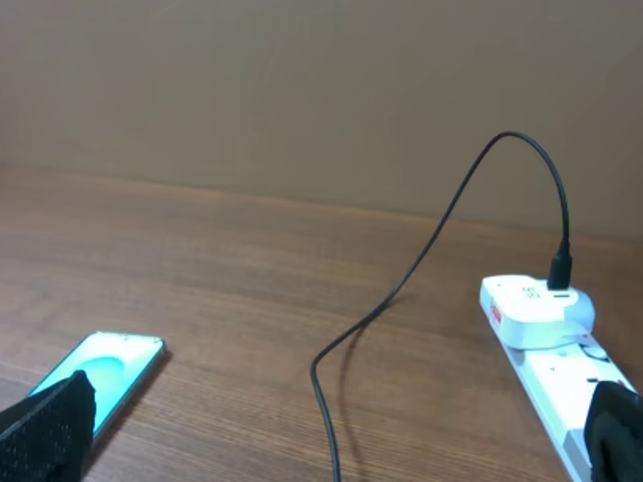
Is the phone beyond where the jaws end up after a 5 in advance along their pointing direction? (yes/no) -> Yes
To center the gripper on the phone, go left or right? -> left
Please say if the white adapter located at x=541, y=318 is on the left or right of the tool. -> right
how much further does the gripper need to advance to be level with the white adapter located at x=541, y=318
Measure in inches. -> 8.7
